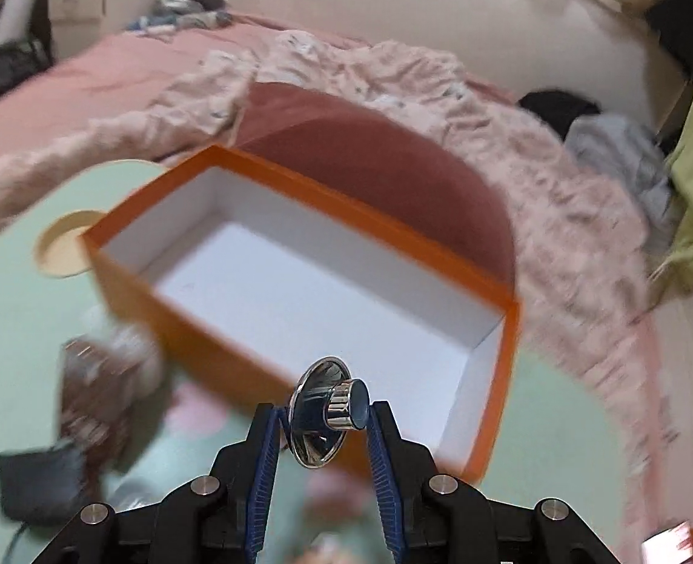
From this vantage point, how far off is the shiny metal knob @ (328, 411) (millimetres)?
~114 mm
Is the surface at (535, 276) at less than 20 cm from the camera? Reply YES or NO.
NO
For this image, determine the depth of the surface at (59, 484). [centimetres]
~11.7 cm
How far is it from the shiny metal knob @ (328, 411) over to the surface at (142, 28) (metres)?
~1.471 m
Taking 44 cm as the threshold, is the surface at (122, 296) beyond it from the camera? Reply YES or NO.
NO
